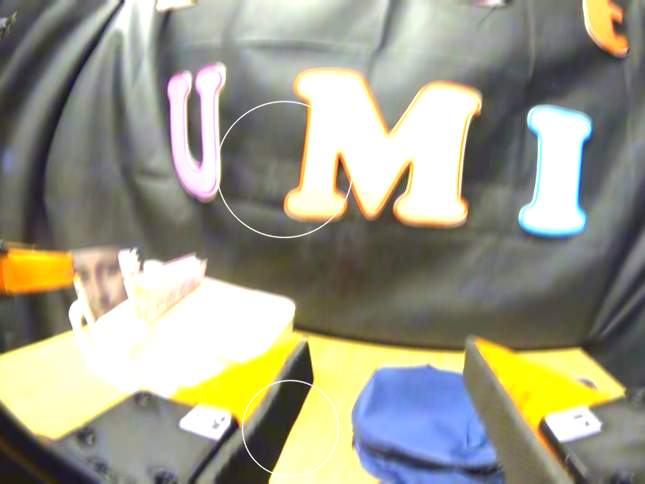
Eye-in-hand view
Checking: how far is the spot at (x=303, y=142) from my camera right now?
602 mm
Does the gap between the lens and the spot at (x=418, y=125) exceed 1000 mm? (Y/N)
N
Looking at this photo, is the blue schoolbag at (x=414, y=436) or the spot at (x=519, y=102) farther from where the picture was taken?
the spot at (x=519, y=102)
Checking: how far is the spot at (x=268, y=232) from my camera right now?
677 mm
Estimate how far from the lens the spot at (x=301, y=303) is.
712 mm
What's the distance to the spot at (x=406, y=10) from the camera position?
492 mm
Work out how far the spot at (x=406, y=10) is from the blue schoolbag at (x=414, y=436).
881 mm
